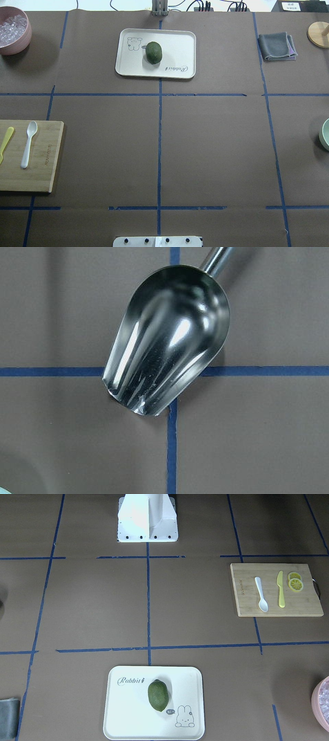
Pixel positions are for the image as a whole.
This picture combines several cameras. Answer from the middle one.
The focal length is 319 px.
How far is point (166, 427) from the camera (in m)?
0.339
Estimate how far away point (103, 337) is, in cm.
34.3
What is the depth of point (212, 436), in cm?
33.4
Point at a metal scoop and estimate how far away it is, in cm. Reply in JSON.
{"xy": [166, 340], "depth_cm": 31.3}
